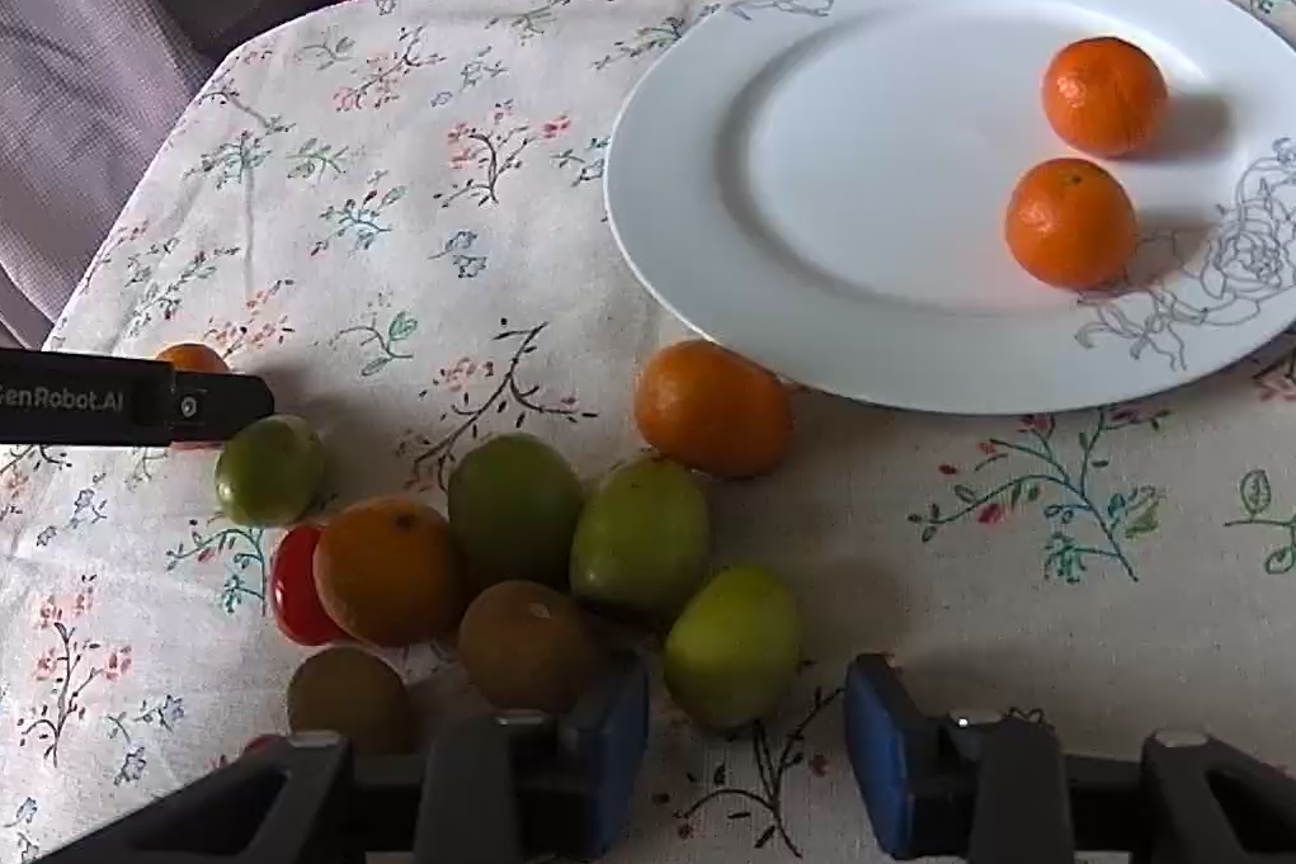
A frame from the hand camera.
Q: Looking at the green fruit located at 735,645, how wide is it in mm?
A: about 29 mm
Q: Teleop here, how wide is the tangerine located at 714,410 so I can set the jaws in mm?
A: about 34 mm
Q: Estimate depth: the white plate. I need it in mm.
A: about 250 mm
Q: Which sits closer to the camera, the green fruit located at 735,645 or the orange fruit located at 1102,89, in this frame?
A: the green fruit
